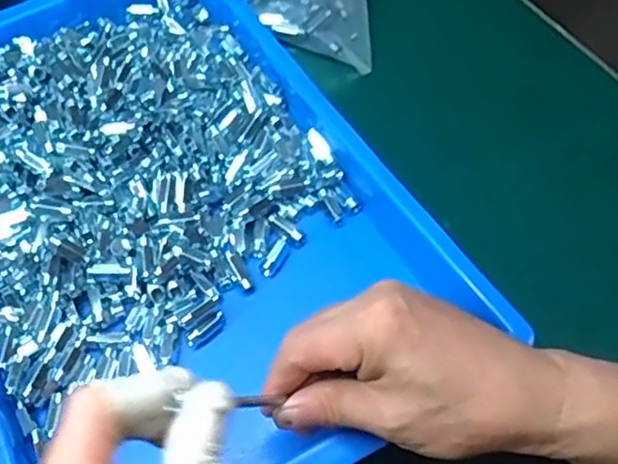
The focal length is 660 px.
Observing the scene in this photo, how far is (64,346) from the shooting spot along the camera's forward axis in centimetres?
38.3

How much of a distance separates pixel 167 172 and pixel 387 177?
0.15 meters

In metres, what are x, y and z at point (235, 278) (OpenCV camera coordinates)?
(-0.048, 0.030, 0.423)

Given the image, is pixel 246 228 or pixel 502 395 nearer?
pixel 502 395

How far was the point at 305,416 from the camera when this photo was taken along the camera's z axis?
323 millimetres

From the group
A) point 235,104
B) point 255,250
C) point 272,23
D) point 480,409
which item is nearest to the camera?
point 480,409

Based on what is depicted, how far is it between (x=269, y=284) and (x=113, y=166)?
0.13 meters

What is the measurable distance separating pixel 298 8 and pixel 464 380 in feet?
1.23

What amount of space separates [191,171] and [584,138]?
0.30m

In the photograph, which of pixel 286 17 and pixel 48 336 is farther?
pixel 286 17

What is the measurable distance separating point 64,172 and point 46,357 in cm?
12.9

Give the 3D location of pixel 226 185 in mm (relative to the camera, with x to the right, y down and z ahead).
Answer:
(-59, -32, 465)

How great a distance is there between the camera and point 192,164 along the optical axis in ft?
1.49

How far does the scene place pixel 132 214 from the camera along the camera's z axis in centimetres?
43.6

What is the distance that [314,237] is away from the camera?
45.5 cm

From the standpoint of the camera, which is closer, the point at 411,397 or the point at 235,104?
the point at 411,397

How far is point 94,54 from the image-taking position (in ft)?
1.59

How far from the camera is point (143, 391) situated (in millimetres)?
251

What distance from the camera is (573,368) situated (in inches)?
12.49

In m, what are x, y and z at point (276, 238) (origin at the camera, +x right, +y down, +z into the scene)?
(-0.023, 0.004, 0.445)

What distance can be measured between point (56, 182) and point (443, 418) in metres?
0.29

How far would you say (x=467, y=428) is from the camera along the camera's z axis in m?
0.30

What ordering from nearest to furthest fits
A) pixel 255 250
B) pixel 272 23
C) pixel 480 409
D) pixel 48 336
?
pixel 480 409
pixel 48 336
pixel 255 250
pixel 272 23
